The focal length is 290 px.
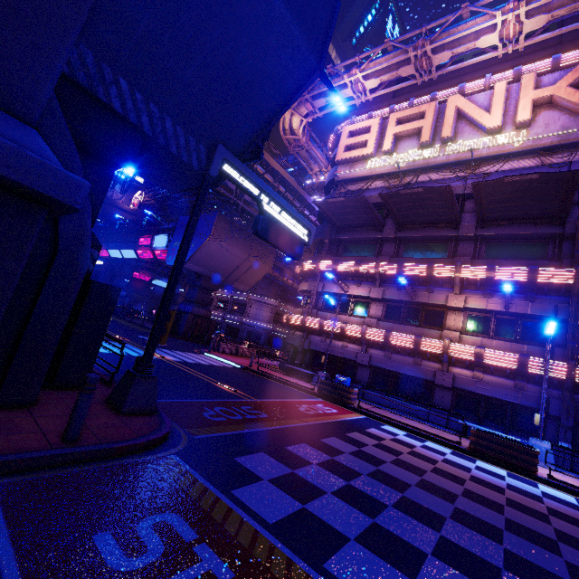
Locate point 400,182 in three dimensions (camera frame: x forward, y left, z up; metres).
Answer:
(21.56, -8.25, 7.98)

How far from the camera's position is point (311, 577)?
348 centimetres

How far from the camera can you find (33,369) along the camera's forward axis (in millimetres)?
5555

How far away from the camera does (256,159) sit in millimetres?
10758

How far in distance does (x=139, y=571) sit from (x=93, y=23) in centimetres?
990

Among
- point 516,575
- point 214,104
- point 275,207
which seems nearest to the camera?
point 516,575

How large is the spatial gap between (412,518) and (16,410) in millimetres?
7664

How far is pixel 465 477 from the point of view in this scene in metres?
8.95

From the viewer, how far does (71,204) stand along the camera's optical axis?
160 inches

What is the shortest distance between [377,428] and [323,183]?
3411cm

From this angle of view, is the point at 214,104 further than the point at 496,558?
Yes

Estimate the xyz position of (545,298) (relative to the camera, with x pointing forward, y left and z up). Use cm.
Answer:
(1524, -1346, -45)

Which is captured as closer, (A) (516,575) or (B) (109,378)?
(A) (516,575)

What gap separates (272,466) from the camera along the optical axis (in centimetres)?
621

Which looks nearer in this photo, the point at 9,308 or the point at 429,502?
the point at 9,308

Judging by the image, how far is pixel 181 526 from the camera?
377cm

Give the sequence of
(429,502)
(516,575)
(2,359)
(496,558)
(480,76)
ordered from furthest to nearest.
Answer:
(480,76)
(429,502)
(2,359)
(496,558)
(516,575)

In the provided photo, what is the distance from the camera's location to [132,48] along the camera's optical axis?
22.9 feet

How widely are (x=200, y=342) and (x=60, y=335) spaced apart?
2642 centimetres

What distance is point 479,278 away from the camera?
55.1 ft

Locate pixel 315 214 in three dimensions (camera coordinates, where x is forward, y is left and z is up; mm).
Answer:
(36562, -3256, 9426)

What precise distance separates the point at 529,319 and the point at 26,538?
802 inches

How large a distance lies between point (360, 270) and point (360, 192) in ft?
24.2
